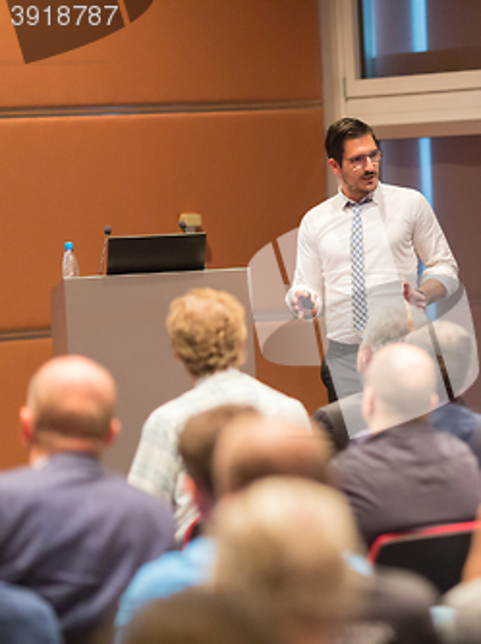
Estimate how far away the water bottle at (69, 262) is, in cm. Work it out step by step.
Edges: (70, 241), (70, 278)
Physical span ≈ 12.5 cm
Span in the image = 278 - 241 = 37 px
Focal length ≈ 3510 px
Distance from the camera = focal length × physical span / span in the image = 3510 × 12.5 / 37 = 1185.8 cm
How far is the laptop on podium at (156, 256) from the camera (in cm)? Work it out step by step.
Edges: (106, 256), (205, 251)
Physical span ≈ 31.8 cm
Span in the image = √((205 - 106)² + (256 - 251)²) = 99 px
Distance from the camera = focal length × physical span / span in the image = 3510 × 31.8 / 99 = 1127.5 cm
